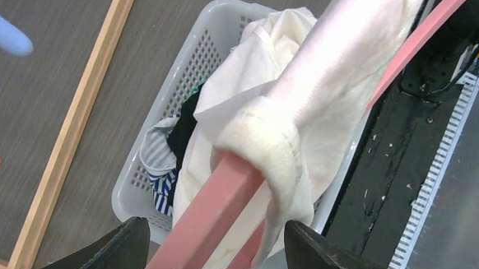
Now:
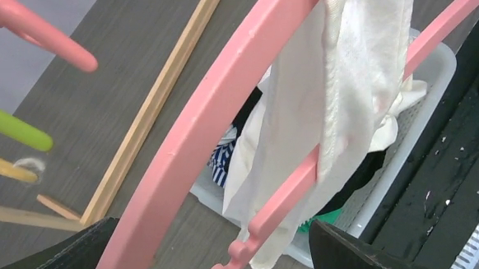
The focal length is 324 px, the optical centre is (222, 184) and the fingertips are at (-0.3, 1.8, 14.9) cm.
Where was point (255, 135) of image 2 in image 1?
[199, 169]
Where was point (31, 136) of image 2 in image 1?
out of view
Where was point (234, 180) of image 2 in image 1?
[181, 214]
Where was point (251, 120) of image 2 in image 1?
[191, 152]
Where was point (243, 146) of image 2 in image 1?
[186, 180]
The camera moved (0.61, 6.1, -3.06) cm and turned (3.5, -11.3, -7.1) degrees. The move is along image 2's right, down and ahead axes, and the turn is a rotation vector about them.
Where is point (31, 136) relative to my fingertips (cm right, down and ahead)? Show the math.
Match in image 1: out of view, so can't triangulate
Depth ≈ 17.1 cm
Right of the camera = (x − centre x) × depth / focal length = (31 − 222) × 17.1 / 324 = -10.1 cm
Down from the camera = (y − centre y) × depth / focal length = (136 − 184) × 17.1 / 324 = -2.5 cm
From the fingertips = (right, down, depth) − fingertips = (-10.1, -2.5, 17.1) − (-0.3, 1.8, 14.9) = (-9.8, -4.3, 2.2) cm
Between the fingers? no
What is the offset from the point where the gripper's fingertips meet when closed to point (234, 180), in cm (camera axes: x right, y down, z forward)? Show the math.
Match in image 1: (181, 214)
Lens distortion: small
Corrected for the turn = (181, 214) rotated by (-3.5, 11.3, 7.1) degrees = (240, 232)
Disparity in y = 232 − 180 = 52 px
Pixels from centre = 232 − 184 = 48 px
Depth = (focal length × move down − pixels from centre × move ahead) / disparity = (324 × 6.1 − 48 × (-3.06)) / 52 = (1976.4 − (-146.88)) / 52 = 2123.28 / 52 = 40.8 cm
Right of the camera = (x − centre x) × depth / focal length = (234 − 222) × 40.8 / 324 = 1.5 cm
Down from the camera = (y − centre y) × depth / focal length = (180 − 184) × 40.8 / 324 = -0.5 cm
From the fingertips = (right, down, depth) − fingertips = (1.5, -0.5, 40.8) − (-0.3, 1.8, 14.9) = (1.8, -2.3, 25.9) cm
Between the fingers? no
